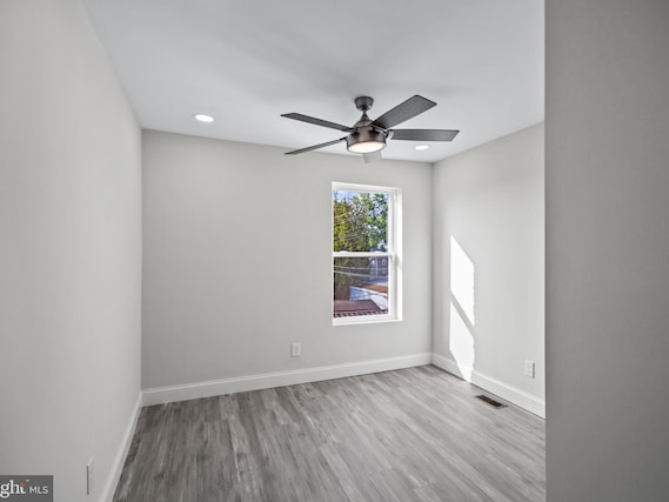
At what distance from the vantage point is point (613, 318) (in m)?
0.94

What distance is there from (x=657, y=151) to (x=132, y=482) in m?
3.01

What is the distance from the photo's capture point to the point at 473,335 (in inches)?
150

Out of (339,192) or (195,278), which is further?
(339,192)

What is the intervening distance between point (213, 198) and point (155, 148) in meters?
0.67

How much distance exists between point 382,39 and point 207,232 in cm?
245

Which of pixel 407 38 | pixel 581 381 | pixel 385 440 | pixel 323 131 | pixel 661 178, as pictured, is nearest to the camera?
pixel 661 178

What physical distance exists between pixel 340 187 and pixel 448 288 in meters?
1.80

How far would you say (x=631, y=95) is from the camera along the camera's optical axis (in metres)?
0.89

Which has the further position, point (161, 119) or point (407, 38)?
point (161, 119)

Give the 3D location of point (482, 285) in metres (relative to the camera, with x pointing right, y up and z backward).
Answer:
(1.58, -0.36, -3.68)

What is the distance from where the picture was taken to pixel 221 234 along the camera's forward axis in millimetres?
3595

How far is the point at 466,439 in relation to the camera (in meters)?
2.66

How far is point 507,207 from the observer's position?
3.40 metres

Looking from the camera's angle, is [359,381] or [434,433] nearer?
[434,433]

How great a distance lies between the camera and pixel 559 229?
3.64ft

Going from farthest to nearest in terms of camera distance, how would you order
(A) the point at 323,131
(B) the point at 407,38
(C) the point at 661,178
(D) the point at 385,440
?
(A) the point at 323,131
(D) the point at 385,440
(B) the point at 407,38
(C) the point at 661,178

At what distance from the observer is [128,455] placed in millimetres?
2524

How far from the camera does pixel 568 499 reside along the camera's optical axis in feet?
3.46

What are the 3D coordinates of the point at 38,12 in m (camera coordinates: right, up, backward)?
(-0.96, 0.77, -1.17)

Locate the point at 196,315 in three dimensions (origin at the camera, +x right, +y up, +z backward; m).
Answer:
(-1.35, -0.64, -3.50)

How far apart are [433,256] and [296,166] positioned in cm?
207

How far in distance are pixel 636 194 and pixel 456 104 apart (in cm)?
209
